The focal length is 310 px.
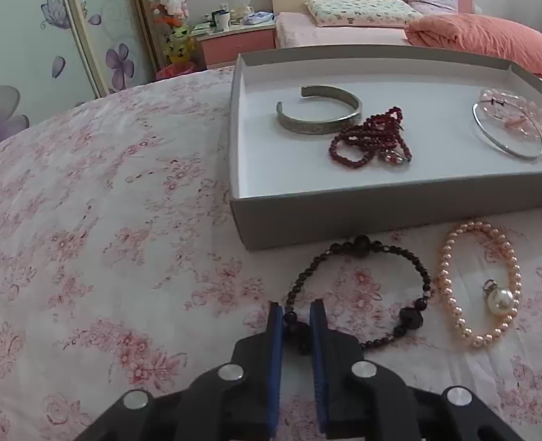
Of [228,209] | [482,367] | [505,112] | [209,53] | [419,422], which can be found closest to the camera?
[419,422]

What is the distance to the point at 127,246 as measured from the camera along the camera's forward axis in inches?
6.50

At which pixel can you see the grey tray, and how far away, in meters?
[424,200], 0.131 meters

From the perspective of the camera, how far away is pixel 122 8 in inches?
54.79

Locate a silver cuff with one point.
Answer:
(317, 114)

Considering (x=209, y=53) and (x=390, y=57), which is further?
(x=209, y=53)

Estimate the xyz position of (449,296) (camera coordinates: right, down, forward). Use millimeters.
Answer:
(78, 33, 117)

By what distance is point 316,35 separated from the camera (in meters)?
1.336

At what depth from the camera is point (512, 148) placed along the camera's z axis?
0.610ft

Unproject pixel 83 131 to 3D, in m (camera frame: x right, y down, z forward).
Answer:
(-0.208, -0.100, 0.288)

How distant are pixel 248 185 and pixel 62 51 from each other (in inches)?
53.41

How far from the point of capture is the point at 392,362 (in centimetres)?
10.7

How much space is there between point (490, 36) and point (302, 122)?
1.188 metres

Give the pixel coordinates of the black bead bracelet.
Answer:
[398,255]

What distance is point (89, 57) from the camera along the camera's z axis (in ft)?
3.680

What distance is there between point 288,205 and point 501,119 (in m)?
0.227

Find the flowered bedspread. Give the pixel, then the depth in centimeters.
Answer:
(85, 230), 17.9 centimeters

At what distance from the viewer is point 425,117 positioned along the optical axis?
0.717ft

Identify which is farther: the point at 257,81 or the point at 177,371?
the point at 257,81

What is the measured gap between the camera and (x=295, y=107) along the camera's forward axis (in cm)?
24.0

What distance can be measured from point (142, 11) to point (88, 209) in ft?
6.992

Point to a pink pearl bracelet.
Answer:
(479, 280)
